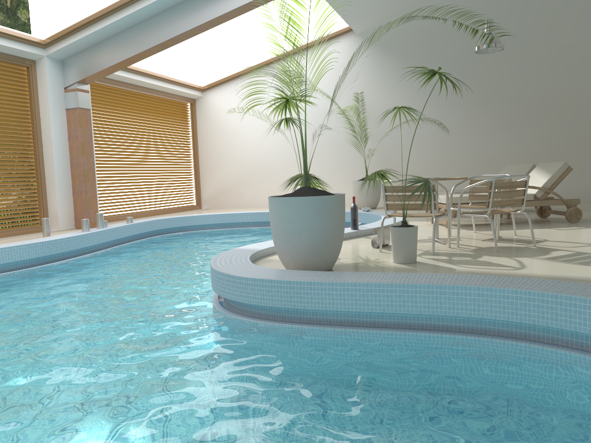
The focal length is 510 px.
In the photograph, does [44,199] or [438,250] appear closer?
[438,250]

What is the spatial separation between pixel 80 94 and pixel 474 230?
7.13 meters

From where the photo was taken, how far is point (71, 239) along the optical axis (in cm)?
740

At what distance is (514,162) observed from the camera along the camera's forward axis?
1139cm

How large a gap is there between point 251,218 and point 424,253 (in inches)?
248

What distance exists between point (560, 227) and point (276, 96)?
825 cm

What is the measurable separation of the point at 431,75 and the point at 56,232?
23.3 feet

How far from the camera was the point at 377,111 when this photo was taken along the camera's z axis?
40.4 ft

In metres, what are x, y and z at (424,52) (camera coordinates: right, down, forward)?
(2.98, -3.90, 11.82)

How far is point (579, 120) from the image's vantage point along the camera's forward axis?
35.7ft

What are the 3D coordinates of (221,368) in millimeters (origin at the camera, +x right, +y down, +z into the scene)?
(-420, 834, 2896)

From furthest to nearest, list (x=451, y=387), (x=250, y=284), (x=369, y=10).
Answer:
1. (x=369, y=10)
2. (x=250, y=284)
3. (x=451, y=387)

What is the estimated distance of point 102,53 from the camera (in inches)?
350

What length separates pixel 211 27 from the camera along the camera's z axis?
8425 mm

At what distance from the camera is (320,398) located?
8.08 ft

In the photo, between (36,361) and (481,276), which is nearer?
(36,361)

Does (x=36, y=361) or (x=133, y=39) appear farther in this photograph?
(x=133, y=39)

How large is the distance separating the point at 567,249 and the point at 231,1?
6.02 metres

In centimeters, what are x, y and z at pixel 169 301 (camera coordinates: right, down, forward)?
(-112, 72, 455)

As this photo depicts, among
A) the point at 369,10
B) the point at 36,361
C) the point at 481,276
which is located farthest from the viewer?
the point at 369,10

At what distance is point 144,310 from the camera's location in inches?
169

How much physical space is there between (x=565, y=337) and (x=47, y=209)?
8649 mm

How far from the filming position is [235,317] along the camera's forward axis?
13.0 feet
